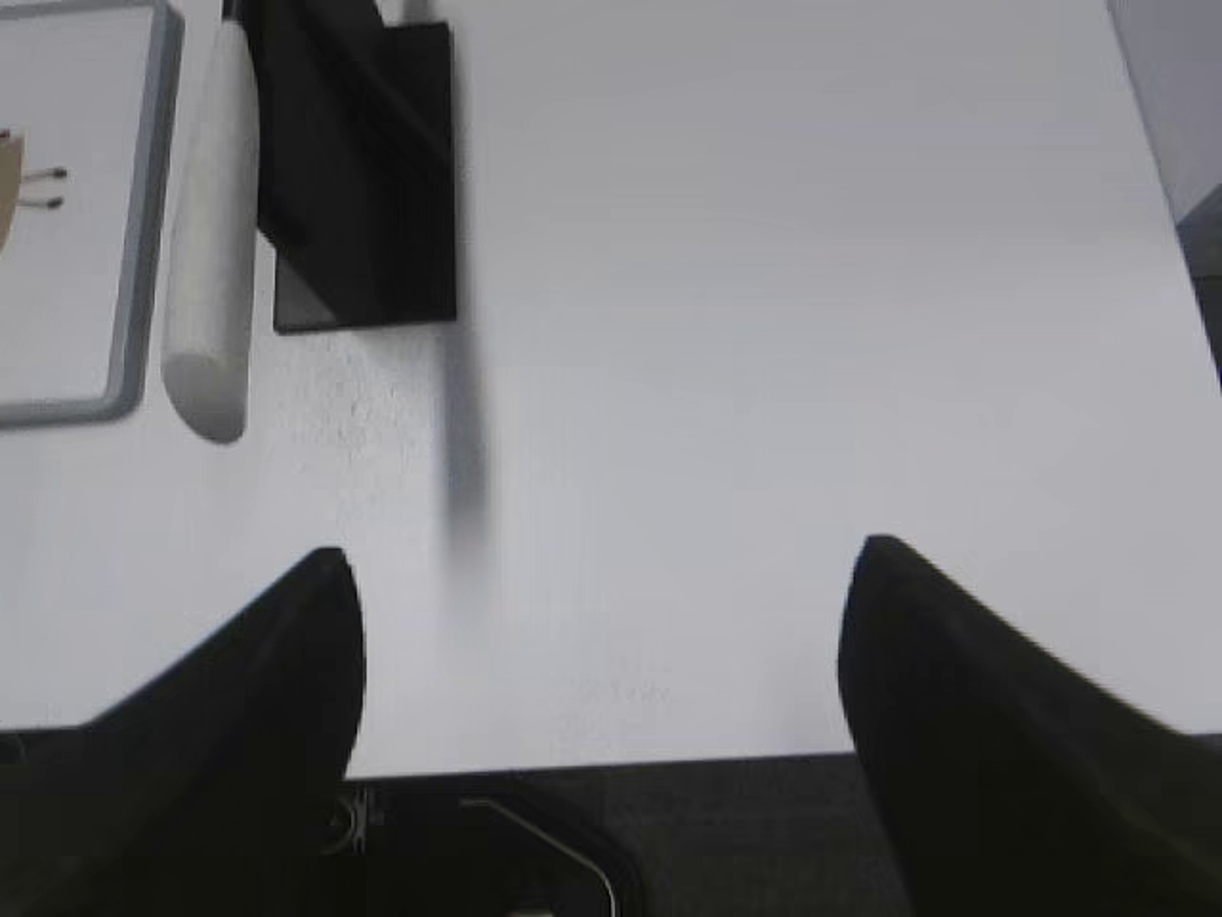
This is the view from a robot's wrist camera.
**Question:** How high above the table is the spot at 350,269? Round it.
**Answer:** Around 4 cm

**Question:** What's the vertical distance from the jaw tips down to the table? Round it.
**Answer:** Around 24 cm

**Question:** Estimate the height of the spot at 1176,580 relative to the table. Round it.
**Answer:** Around 0 cm

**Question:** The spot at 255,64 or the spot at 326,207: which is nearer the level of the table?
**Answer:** The spot at 326,207

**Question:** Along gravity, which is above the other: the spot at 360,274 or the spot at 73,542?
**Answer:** The spot at 360,274

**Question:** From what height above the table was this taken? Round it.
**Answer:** Around 36 cm

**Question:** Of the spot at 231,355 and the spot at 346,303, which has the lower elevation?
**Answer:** The spot at 346,303

